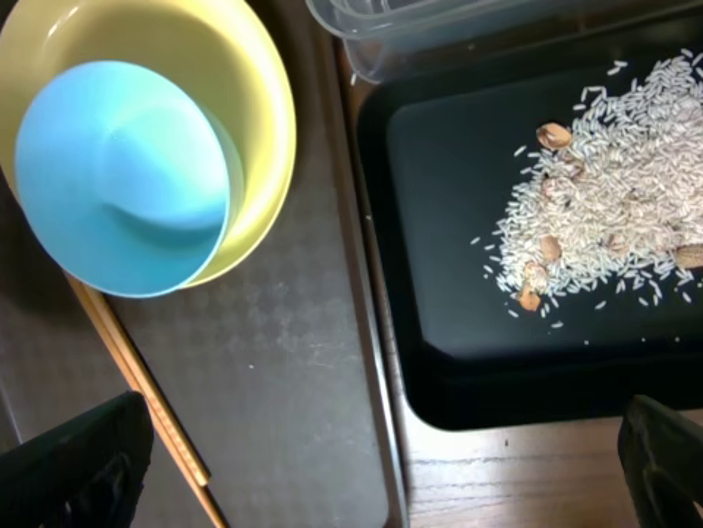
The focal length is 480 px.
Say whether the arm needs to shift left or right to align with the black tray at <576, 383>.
right

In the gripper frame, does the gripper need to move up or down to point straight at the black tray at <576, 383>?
down

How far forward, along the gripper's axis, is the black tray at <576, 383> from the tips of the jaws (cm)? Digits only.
15.2

